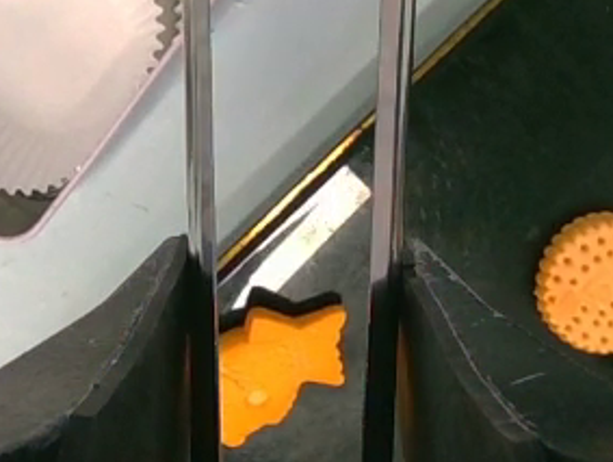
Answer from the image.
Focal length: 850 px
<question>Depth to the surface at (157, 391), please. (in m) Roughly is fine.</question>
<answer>0.10 m</answer>
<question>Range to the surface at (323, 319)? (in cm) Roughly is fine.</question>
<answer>28 cm</answer>
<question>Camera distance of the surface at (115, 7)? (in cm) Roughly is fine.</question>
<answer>24 cm</answer>
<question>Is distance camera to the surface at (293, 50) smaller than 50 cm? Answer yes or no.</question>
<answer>yes</answer>
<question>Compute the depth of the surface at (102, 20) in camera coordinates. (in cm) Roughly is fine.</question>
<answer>24 cm</answer>
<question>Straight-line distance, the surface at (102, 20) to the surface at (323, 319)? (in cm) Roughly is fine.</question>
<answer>12 cm</answer>
